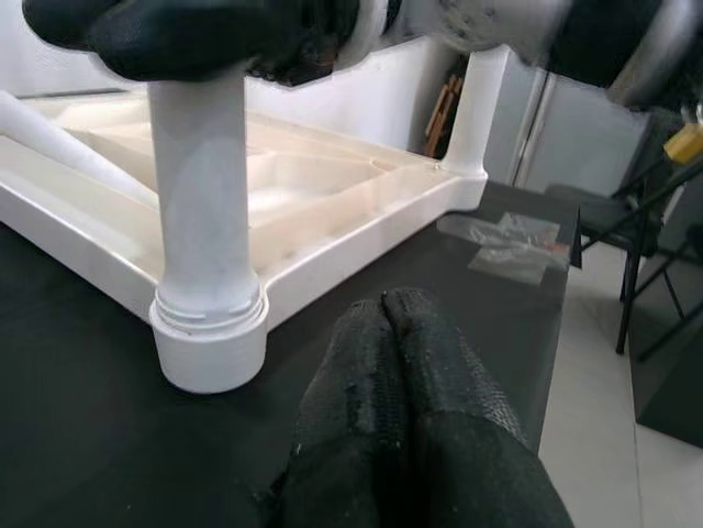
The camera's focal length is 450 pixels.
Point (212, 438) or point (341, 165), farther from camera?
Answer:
Point (341, 165)
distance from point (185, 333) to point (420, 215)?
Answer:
Roughly 28.5 centimetres
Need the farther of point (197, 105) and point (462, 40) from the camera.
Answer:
Point (462, 40)
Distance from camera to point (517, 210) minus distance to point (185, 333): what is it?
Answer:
Roughly 34.4 centimetres
